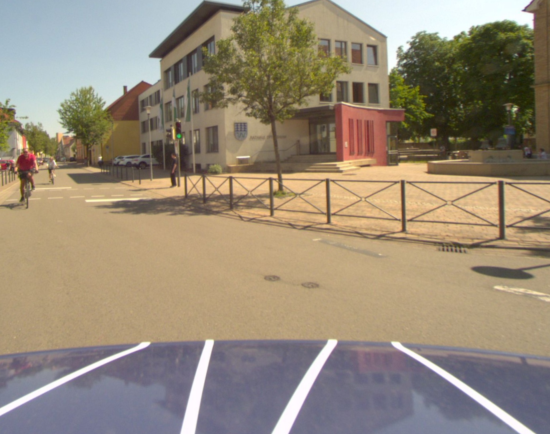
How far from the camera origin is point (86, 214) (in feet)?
32.3

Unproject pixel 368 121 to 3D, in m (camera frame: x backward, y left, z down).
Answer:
(-28.01, -6.73, -7.22)

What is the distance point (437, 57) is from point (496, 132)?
32.3 ft

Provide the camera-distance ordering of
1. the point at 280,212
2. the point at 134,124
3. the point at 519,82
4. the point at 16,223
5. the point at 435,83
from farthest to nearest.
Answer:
the point at 134,124
the point at 435,83
the point at 519,82
the point at 280,212
the point at 16,223

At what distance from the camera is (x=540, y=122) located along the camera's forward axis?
25.0 meters

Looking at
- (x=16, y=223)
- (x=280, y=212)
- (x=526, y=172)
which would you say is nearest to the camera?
(x=16, y=223)

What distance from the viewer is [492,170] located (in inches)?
737

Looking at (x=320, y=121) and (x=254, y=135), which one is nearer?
(x=254, y=135)

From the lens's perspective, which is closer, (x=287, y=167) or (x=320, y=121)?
(x=287, y=167)

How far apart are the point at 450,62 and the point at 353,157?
2377cm

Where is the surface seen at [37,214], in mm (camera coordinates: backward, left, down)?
(-9617, 6922, -14)

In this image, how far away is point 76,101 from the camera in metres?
45.5

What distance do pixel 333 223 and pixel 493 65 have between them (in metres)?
36.8

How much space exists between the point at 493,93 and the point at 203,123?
2838 centimetres

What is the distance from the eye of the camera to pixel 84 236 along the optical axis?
734cm

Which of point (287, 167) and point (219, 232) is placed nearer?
point (219, 232)

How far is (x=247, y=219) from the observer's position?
976 centimetres

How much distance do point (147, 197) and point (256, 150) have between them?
1293 centimetres

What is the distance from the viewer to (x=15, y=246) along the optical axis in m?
6.31

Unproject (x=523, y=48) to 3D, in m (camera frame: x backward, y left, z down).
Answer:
(-36.06, -22.31, -15.74)

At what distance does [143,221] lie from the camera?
914cm

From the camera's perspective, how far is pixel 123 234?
758 cm

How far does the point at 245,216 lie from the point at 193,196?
4844mm
